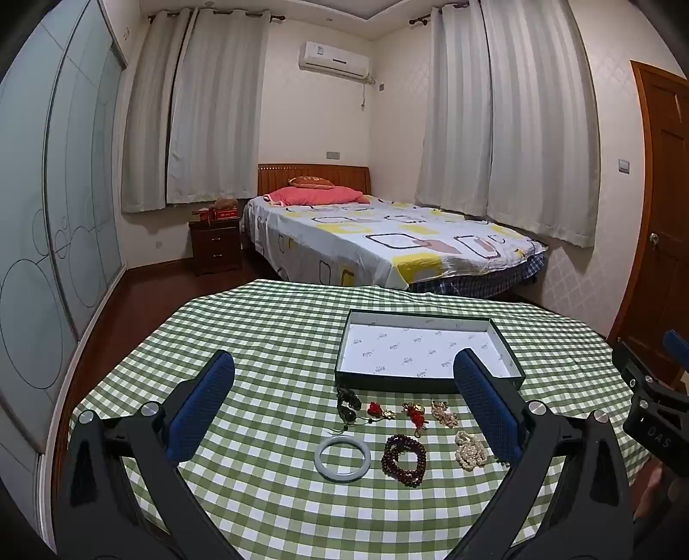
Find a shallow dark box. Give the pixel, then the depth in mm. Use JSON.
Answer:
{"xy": [431, 379], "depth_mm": 368}

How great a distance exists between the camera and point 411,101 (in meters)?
2.296

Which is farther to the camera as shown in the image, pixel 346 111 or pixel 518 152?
pixel 346 111

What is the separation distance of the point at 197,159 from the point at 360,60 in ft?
7.132

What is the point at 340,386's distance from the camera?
0.395 meters

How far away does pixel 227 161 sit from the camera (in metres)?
2.162

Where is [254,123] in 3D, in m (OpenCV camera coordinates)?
(-0.864, -1.477, 2.124)

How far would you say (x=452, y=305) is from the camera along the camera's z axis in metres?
0.727

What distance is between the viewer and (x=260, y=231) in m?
2.018

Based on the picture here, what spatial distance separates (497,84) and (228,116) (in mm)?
2365

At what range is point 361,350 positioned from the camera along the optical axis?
493mm

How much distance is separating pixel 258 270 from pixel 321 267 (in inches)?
50.08

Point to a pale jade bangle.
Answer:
(342, 457)

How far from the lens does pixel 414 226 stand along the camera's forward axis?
1397 millimetres

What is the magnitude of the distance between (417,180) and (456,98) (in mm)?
963

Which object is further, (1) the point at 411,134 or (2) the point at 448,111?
(1) the point at 411,134

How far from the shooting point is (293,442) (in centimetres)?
29.3

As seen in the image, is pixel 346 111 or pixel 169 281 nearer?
pixel 169 281

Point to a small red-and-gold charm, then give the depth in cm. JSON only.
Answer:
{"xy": [379, 409], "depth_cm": 34.4}

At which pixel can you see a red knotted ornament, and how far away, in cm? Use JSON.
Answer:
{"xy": [416, 415], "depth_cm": 33.3}

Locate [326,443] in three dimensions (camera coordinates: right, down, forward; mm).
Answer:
(-24, 212, 293)

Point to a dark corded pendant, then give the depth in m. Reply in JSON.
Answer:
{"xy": [349, 403], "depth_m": 0.362}
